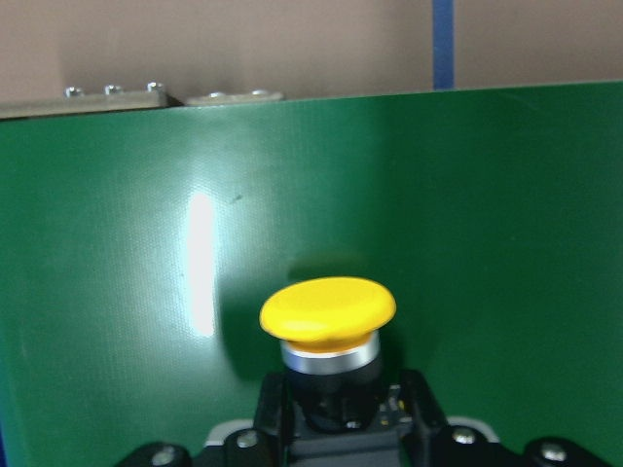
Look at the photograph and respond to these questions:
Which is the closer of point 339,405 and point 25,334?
point 339,405

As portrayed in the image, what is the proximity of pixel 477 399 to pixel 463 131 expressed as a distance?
10.2 cm

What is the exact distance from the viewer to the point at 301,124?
16.3 centimetres

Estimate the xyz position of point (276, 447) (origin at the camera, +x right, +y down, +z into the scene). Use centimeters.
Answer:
(-1.0, 5.5, 11.7)

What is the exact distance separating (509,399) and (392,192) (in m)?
0.09

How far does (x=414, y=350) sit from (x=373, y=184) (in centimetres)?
6.6

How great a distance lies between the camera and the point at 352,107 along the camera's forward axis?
0.16m

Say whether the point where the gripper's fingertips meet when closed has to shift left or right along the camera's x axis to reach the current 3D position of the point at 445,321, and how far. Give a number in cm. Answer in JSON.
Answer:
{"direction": "right", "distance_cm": 3.8}

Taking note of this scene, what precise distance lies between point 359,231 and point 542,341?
0.08 m

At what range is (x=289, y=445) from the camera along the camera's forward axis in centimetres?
13.6

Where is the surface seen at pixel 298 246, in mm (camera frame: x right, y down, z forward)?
(-6, 4, 169)

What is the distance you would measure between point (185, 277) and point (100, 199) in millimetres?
41

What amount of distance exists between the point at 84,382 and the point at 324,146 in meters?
0.13

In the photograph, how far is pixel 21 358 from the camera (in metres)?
0.17

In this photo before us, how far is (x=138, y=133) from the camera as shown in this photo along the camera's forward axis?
0.531ft

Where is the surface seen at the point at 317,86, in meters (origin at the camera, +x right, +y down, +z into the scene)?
(0.002, -0.082, 0.247)

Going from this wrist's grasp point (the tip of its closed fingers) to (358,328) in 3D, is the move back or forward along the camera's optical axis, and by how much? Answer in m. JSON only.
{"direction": "back", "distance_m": 0.018}

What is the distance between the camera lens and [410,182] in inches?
6.52

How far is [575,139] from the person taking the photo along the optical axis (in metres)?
0.16

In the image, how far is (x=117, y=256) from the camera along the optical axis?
165 mm

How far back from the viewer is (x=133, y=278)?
0.546ft

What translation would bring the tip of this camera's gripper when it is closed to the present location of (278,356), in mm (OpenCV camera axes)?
(-26, -11, 14)

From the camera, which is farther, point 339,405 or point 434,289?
point 434,289

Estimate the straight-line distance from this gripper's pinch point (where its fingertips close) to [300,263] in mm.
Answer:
51
